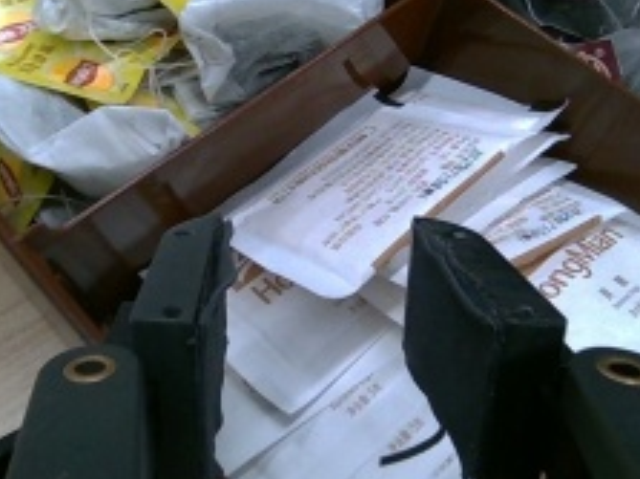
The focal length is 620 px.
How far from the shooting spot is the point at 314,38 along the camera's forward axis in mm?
156

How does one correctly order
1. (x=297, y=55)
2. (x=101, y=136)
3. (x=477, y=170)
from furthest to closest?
1. (x=297, y=55)
2. (x=477, y=170)
3. (x=101, y=136)

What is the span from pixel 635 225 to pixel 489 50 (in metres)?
0.056

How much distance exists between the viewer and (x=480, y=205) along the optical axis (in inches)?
5.83

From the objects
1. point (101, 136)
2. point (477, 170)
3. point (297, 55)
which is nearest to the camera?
point (101, 136)

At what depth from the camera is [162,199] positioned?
0.127 meters

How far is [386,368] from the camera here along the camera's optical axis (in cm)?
13.5

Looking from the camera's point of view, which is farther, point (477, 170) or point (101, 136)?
point (477, 170)

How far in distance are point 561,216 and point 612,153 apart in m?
0.025

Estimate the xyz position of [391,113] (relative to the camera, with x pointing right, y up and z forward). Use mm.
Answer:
(19, 34, 167)

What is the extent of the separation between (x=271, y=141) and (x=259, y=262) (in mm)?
33

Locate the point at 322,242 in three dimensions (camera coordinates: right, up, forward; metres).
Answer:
(0.000, -0.001, 0.129)

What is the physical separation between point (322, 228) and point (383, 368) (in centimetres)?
3.3

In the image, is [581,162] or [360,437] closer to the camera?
[360,437]

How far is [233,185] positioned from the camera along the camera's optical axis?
0.479 feet

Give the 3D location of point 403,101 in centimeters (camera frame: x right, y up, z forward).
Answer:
(2.3, 3.8, 17.4)

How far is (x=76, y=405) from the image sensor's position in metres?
0.062

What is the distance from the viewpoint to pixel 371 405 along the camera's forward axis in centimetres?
13.0

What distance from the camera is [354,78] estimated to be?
16.0cm

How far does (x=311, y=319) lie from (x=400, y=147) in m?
0.047

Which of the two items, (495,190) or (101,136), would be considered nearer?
(101,136)

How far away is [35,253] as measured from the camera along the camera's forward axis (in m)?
0.099
